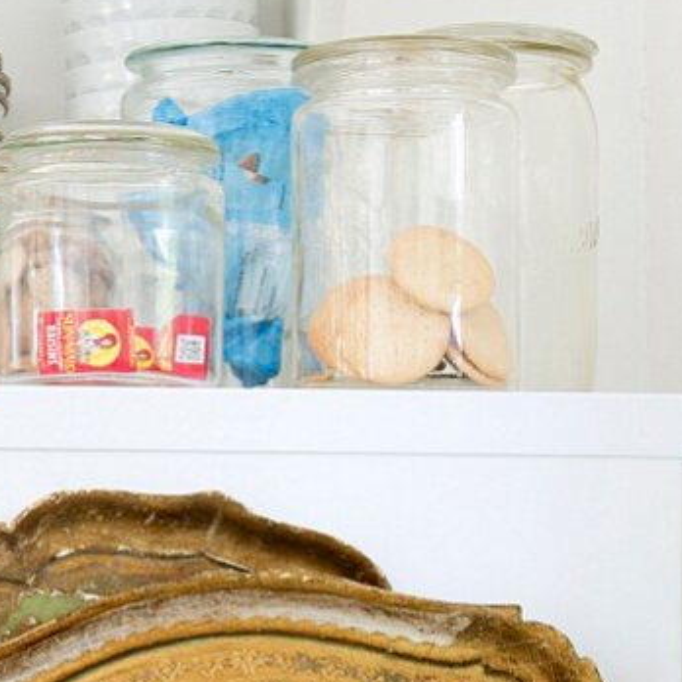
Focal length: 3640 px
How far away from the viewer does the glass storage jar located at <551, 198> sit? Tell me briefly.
The depth is 225 centimeters.
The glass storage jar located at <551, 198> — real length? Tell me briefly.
22 centimeters, roughly.
